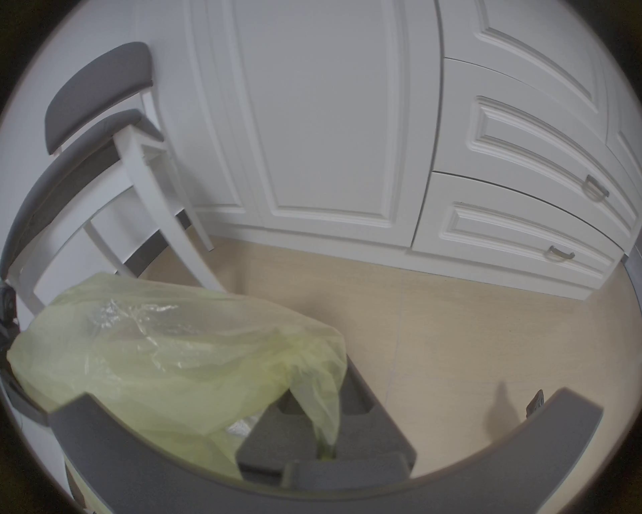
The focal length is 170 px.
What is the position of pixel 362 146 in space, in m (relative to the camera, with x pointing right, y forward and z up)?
(0.071, 0.262, 0.190)

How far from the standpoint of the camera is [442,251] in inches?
13.57

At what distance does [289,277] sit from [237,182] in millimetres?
290

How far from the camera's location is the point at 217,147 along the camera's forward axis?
34.2 centimetres

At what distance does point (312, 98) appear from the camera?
225mm

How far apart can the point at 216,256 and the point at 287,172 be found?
417 millimetres

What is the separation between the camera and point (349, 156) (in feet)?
0.925

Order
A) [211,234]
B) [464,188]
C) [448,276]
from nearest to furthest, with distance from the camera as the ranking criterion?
[464,188] → [448,276] → [211,234]

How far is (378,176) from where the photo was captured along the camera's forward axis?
0.289m

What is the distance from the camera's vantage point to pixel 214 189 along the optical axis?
453 millimetres

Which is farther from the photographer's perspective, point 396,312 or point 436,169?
point 396,312

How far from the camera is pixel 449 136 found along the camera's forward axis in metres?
0.193

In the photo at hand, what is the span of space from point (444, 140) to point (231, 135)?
0.421 metres

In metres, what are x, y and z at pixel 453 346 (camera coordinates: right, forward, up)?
(0.271, 0.278, -0.181)

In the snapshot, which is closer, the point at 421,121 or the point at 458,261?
the point at 421,121

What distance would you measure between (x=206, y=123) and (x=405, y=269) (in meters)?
0.625

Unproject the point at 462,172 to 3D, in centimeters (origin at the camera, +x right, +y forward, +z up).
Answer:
(23.7, 22.1, 14.2)

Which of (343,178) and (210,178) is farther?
(210,178)

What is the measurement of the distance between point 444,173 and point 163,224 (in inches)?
17.38

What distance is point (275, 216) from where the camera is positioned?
1.470 ft

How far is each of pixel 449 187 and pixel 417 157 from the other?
0.079 meters

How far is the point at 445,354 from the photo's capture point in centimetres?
27.1

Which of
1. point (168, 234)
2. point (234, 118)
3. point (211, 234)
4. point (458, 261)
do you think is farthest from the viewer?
point (211, 234)
